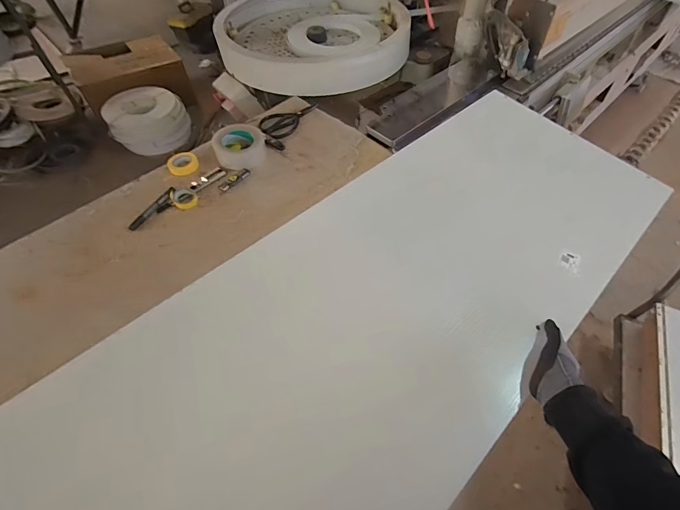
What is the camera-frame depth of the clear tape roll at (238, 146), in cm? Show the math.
Edge pixels: (211, 146), (266, 146)
Physical span across the line of sight ≈ 13.6 cm
Apparent span = 266 - 211 = 55 px
Focal length ≈ 360 px
Depth = focal length * physical span / apparent span = 360 * 13.6 / 55 = 89.0 cm
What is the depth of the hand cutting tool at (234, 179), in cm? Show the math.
Edge pixels: (219, 190), (248, 169)
Physical span across the line of sight ≈ 8.5 cm
Apparent span = sqrt((248 - 219)^2 + (190 - 169)^2) = 36 px
Depth = focal length * physical span / apparent span = 360 * 8.5 / 36 = 85.0 cm
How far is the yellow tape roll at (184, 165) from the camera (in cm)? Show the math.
Edge pixels: (166, 164), (199, 164)
Physical span across the line of sight ≈ 8.2 cm
Apparent span = 199 - 166 = 33 px
Depth = focal length * physical span / apparent span = 360 * 8.2 / 33 = 89.5 cm
